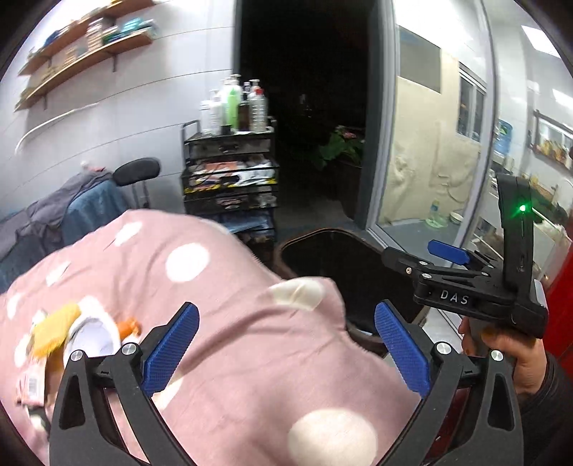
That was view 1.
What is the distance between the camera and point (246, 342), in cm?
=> 19.1
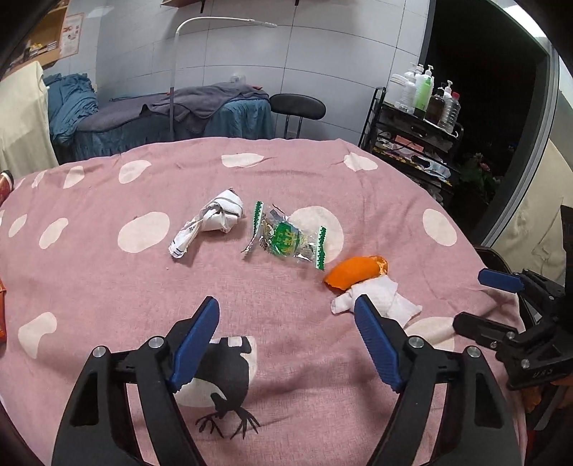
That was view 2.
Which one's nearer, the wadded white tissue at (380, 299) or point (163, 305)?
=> point (163, 305)
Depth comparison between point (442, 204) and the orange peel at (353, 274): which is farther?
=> point (442, 204)
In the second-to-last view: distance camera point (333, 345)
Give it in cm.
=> 19.1
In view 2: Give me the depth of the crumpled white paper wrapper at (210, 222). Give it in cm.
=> 19.5
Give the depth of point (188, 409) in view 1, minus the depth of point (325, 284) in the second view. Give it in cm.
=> -8.5
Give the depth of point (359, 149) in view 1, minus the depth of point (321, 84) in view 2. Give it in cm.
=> 103.2
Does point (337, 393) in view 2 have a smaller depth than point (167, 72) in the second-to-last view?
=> yes
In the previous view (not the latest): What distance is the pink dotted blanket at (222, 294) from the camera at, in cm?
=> 24.6
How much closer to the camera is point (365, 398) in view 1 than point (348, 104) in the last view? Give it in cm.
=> 91.2
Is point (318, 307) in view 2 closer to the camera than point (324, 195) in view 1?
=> yes
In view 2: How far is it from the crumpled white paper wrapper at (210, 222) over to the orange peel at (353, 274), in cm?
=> 14.8
